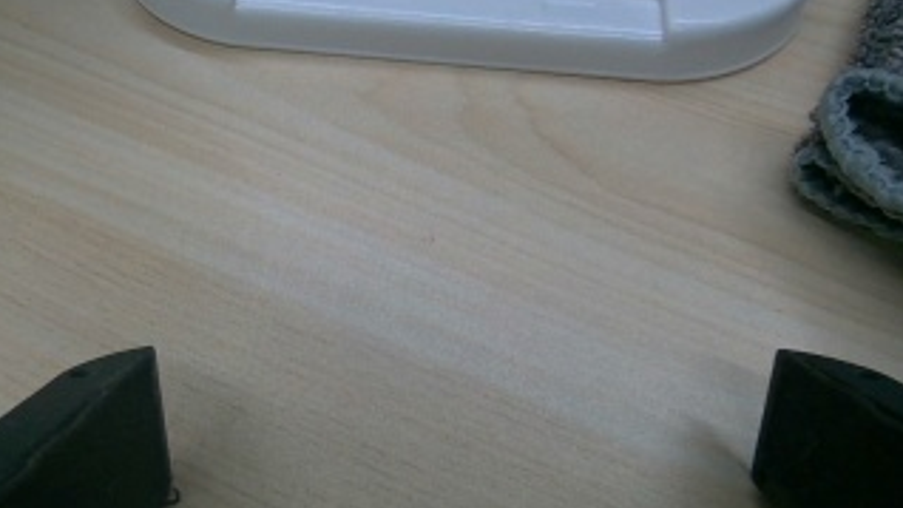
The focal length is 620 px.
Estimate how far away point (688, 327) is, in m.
0.109
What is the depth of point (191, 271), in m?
0.115
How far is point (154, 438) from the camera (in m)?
0.078
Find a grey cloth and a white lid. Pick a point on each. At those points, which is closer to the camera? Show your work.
Grey cloth: at (901, 157), depth ≈ 10.2 cm
White lid: at (668, 35), depth ≈ 12.9 cm
Depths: 10.2 < 12.9
Answer: grey cloth
